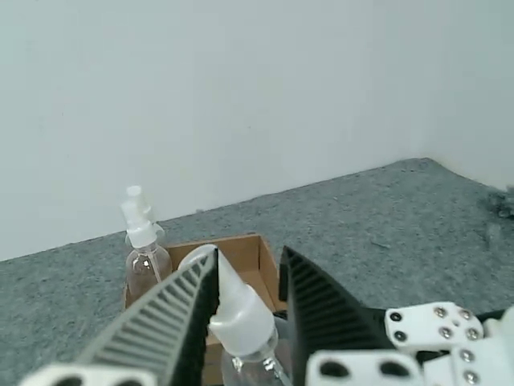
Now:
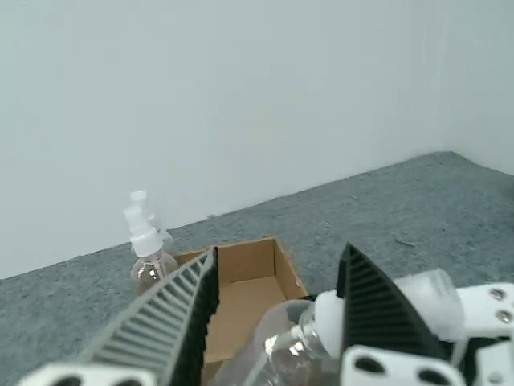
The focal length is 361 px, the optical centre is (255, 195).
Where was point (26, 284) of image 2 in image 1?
[20, 268]
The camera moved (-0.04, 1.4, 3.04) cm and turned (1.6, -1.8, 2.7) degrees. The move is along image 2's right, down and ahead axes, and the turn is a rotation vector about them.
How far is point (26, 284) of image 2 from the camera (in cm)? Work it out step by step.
Match in image 1: (20, 268)
Lens distortion: small
Without the rotation = (20, 268) rotated by (-1.6, 1.8, -2.7) degrees = (38, 288)
Shift in x = 38 - 26 = 12 px
Pixels from centre = 38 - 255 = -217 px
Depth = (focal length × move right - pixels from centre × move ahead) / shift = (361 × (-0.04) - (-217) × 3.04) / 12 = (-14.44 - (-659.68)) / 12 = 645.24 / 12 = 53.8 cm
